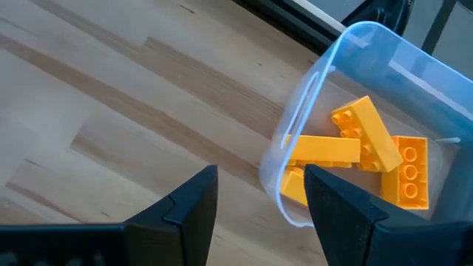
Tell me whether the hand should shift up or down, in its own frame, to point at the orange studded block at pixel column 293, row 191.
down
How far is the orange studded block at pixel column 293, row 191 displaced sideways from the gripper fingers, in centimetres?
right by 3
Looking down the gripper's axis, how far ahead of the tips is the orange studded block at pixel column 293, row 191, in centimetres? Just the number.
6
